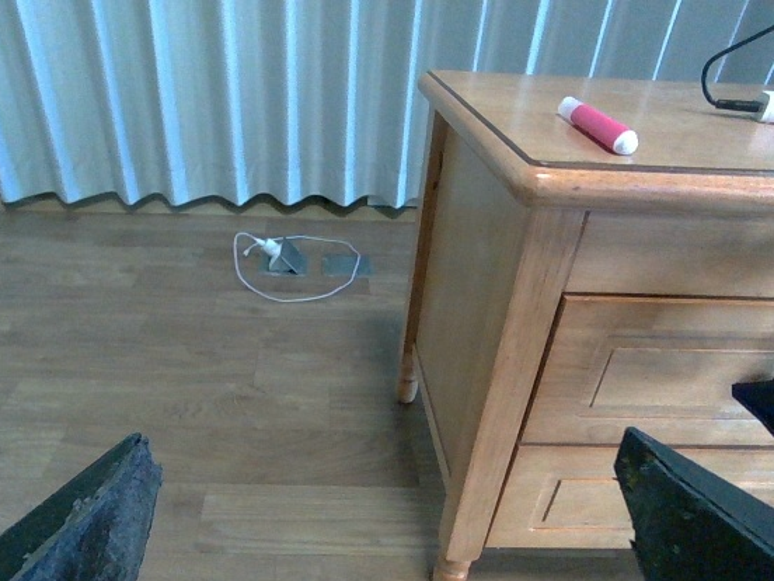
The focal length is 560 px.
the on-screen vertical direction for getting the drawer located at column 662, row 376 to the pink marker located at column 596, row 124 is up
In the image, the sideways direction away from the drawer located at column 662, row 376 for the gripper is left.
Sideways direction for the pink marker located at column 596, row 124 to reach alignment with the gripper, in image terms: left.
